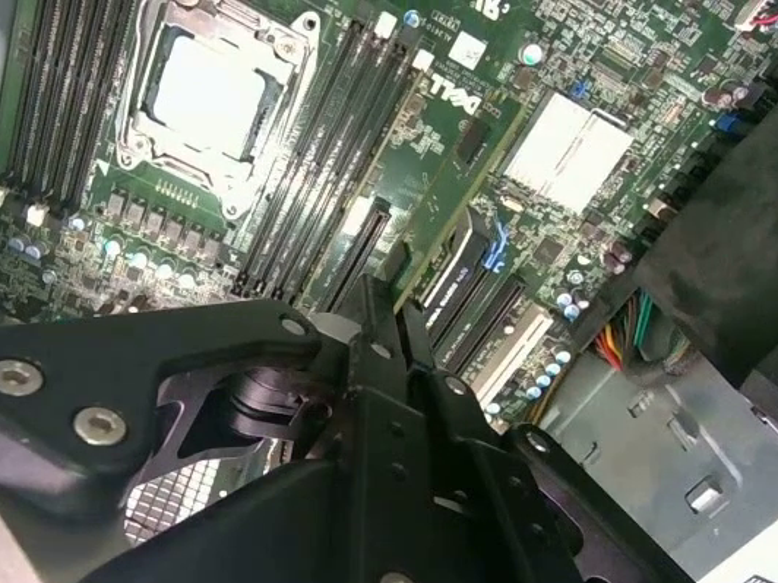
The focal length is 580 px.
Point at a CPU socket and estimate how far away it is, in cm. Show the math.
Position in the image: (220, 76)
Edges: (124, 86), (294, 120)
Span in the image = √((294 − 124)² + (120 − 86)²) = 173 px
Actual span ≈ 7.9 cm
Depth = focal length × actual span ÷ span in the image = 580 × 7.9 ÷ 173 = 26.5 cm
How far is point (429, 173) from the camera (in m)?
0.282
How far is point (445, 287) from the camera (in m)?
0.236
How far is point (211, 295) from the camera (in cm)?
32.1
